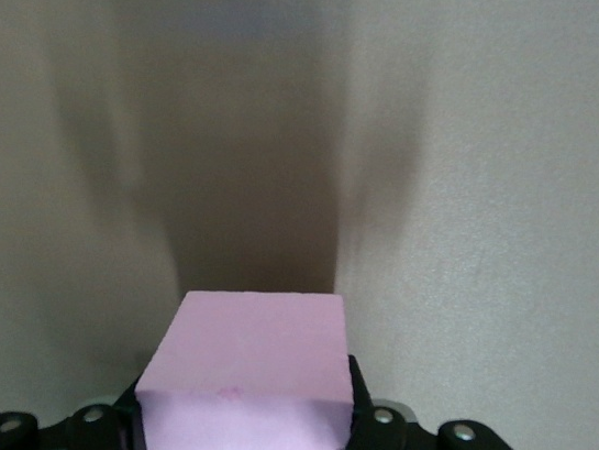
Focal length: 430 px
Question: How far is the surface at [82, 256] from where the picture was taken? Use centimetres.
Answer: Estimated at 19.8 centimetres.

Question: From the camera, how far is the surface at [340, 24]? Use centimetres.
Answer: It's roughly 14.9 centimetres from the lens.

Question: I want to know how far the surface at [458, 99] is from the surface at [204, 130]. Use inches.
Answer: My estimate is 3.8 inches.

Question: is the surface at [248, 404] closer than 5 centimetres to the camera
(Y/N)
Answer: N

